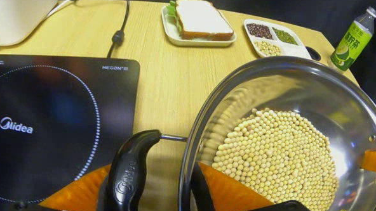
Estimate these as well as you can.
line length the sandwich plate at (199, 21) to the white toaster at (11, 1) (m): 0.365
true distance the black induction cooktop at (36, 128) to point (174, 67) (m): 0.229
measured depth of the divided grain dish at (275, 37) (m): 0.406
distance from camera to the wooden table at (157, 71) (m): 0.313
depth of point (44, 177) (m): 0.144
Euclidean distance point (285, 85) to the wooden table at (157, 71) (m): 0.193
